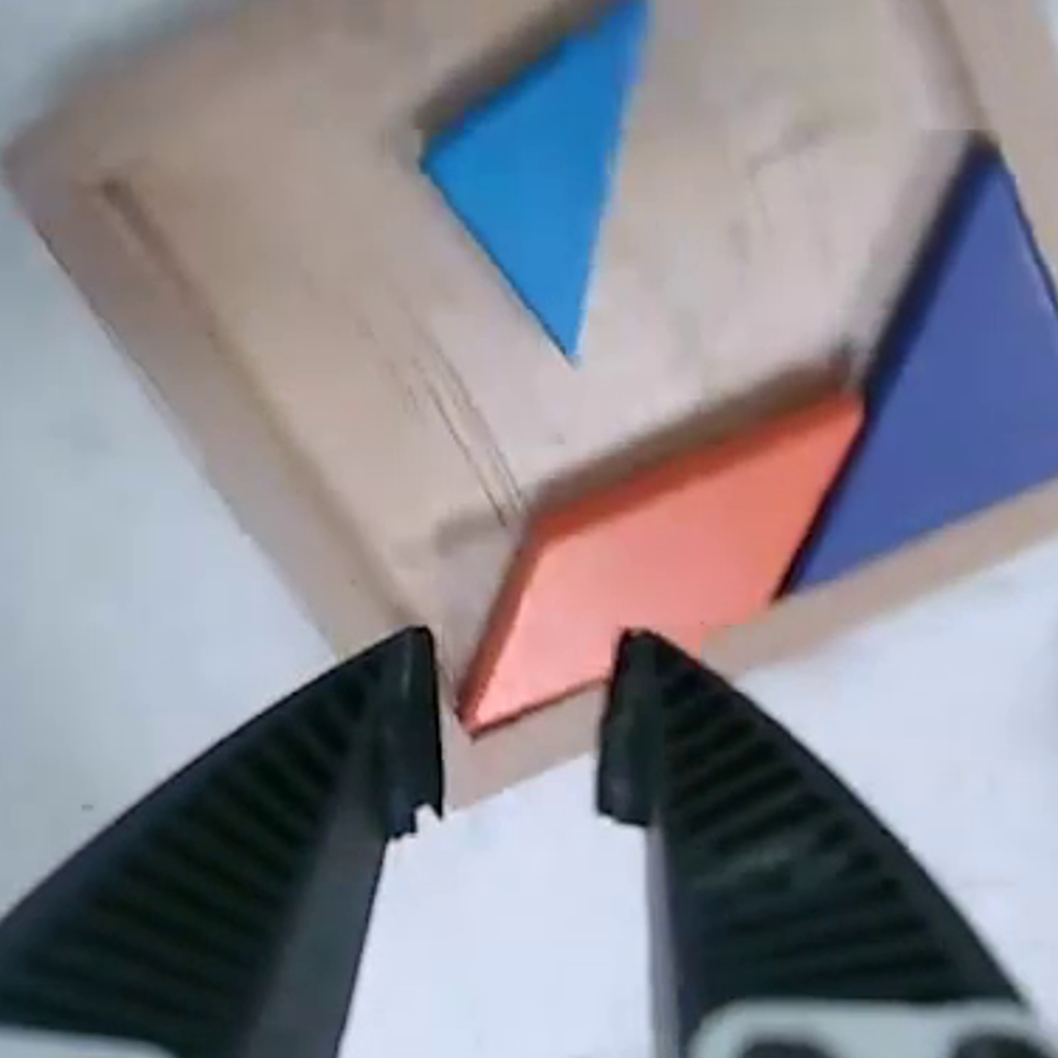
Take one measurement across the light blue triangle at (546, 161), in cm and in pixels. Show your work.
Real span: about 2.4 cm
Endpoints: (427, 136), (614, 176)
Span in the image = sqrt((614 - 427)^2 + (176 - 136)^2) = 191 px
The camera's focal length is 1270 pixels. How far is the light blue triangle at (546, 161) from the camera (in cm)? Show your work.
Depth = focal length * real span / span in the image = 1270 * 2.4 / 191 = 16.0 cm
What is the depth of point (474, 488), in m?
0.185
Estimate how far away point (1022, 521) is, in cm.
18.0
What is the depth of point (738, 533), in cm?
17.9
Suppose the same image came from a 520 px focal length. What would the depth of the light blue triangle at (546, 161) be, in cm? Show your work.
Depth = focal length * real span / span in the image = 520 * 2.4 / 191 = 6.5 cm
